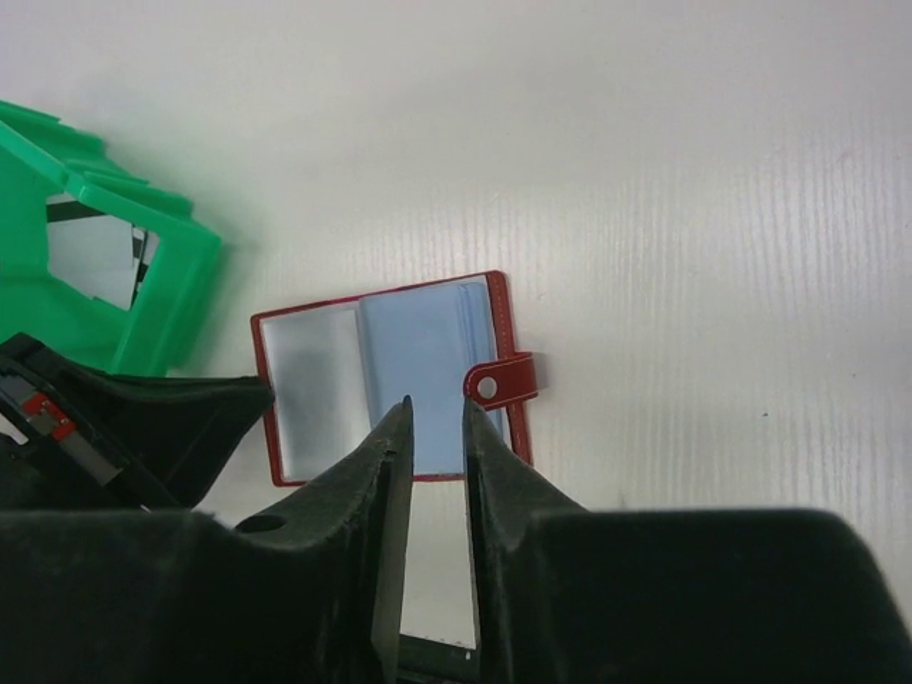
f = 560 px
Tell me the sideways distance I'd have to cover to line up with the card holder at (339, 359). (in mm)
left: 61 millimetres
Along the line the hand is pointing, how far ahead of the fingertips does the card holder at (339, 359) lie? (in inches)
4.6 inches
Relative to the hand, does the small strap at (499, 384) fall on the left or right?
right
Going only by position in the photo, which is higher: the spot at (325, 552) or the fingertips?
the fingertips
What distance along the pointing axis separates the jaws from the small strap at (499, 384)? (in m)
0.067 metres
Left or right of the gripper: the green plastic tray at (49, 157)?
left
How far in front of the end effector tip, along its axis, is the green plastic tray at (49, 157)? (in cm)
17.6 centimetres
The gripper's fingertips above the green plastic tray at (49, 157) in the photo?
no
